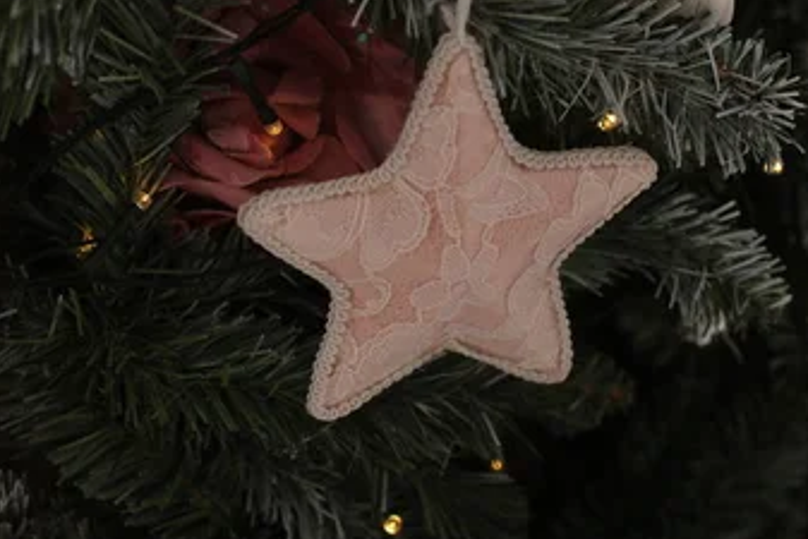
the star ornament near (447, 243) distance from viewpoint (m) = 0.592
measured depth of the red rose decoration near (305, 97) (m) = 0.622
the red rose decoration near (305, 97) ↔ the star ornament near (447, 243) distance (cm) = 6.7
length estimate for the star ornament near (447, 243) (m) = 0.116
